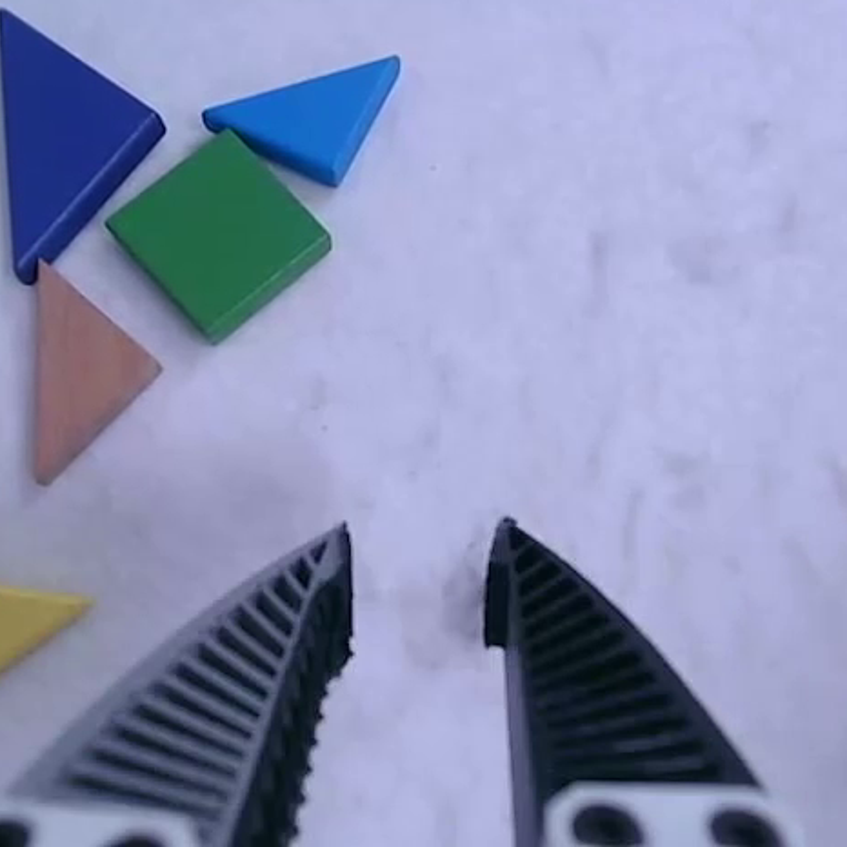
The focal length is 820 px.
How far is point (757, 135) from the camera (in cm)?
19.8
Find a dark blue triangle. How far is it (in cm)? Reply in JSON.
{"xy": [80, 133], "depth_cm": 18.9}
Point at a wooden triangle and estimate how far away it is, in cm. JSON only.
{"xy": [93, 366], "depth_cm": 17.8}
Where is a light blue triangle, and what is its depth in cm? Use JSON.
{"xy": [311, 124], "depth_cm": 19.1}
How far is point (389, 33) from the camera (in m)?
0.20
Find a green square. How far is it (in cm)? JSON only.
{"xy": [217, 229], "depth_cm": 18.3}
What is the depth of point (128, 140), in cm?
18.9
